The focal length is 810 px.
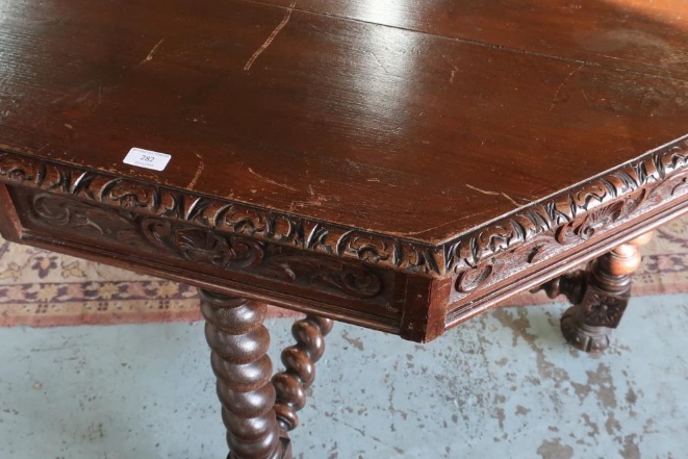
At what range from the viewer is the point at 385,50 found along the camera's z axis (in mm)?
972

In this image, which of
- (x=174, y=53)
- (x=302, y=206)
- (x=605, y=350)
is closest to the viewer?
(x=302, y=206)

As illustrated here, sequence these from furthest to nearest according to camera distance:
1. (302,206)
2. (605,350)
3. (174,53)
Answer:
(605,350), (174,53), (302,206)

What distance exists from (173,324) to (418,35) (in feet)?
2.92

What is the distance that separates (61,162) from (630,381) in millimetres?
1180

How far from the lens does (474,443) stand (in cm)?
147

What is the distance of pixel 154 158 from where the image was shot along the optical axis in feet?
2.72

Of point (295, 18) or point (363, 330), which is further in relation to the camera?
point (363, 330)

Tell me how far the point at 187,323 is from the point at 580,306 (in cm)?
78

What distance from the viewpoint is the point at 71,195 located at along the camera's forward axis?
2.69ft

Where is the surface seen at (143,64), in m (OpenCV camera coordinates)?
(-0.23, -0.19, 0.94)

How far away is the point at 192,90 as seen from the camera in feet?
2.97

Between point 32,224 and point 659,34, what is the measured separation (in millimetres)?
798

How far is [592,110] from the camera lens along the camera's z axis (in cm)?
90

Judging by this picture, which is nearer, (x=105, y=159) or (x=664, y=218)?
(x=105, y=159)

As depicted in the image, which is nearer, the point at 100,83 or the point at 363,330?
the point at 100,83

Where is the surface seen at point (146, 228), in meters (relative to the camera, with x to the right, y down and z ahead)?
(-0.21, 0.00, 0.88)

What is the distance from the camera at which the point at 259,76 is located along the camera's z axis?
927 millimetres

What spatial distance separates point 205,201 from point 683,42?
63cm

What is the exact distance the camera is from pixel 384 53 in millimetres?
967

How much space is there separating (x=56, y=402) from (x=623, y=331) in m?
1.12

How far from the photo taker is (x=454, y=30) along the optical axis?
1004mm

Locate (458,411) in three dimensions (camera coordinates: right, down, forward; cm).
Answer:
(21, 34, 152)
